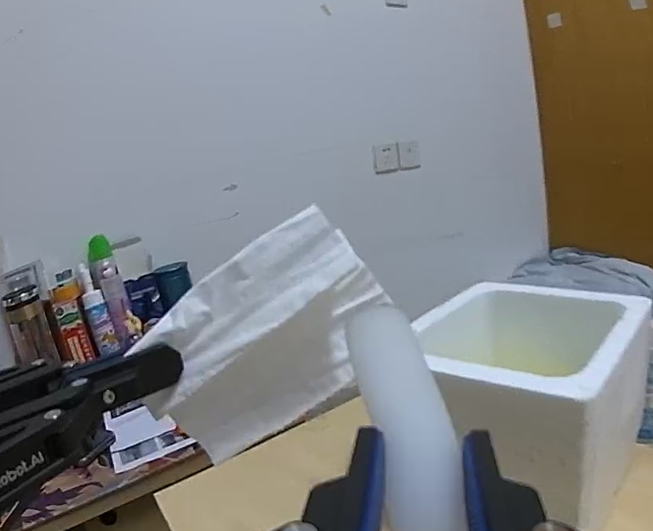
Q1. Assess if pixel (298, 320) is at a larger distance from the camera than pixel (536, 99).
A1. No.

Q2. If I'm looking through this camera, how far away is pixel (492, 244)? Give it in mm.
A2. Approximately 1696 mm.

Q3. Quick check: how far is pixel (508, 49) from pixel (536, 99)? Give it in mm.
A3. Approximately 249 mm.

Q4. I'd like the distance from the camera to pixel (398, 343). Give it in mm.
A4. Approximately 144 mm.

